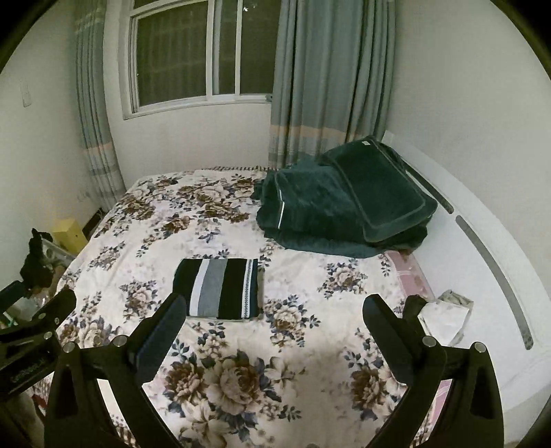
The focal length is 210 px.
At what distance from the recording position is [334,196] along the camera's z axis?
0.877 metres

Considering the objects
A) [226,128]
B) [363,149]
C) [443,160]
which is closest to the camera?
[443,160]

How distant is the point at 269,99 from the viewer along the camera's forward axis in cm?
131.7

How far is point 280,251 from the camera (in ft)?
2.864

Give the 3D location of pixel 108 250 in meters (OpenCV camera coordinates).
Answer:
(-0.802, 0.085, 0.795)

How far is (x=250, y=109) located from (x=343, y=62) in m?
0.751

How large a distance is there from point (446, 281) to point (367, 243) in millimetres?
415

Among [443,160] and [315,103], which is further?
[315,103]

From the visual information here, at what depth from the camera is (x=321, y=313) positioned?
2.185 ft

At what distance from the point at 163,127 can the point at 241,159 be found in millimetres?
710

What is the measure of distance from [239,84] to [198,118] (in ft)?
1.316

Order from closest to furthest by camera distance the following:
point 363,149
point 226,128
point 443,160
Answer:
point 443,160, point 363,149, point 226,128

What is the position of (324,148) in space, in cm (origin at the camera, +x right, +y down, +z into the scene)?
(38.7, -63.0, 146.8)

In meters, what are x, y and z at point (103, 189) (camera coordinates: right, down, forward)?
(-1.613, -0.411, 1.503)

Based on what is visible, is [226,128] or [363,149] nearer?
[363,149]

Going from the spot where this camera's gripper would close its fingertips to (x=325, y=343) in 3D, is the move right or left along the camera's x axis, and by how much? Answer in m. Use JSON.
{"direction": "right", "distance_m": 0.164}

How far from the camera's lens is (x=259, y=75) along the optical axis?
123.9 cm

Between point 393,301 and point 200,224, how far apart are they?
0.910 metres

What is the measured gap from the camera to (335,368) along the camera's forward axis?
0.513 meters

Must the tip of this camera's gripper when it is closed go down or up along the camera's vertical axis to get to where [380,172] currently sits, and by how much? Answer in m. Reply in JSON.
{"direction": "up", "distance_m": 0.319}

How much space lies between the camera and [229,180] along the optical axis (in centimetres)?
126.4

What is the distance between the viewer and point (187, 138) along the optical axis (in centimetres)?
144.0

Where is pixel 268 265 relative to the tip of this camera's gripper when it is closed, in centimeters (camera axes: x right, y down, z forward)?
(-1.8, 9.1, 68.2)

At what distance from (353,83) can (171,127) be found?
137.8 cm

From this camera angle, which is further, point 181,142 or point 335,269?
point 181,142

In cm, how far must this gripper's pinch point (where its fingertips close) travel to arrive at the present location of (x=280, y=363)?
53.0

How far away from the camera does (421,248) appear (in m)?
0.853
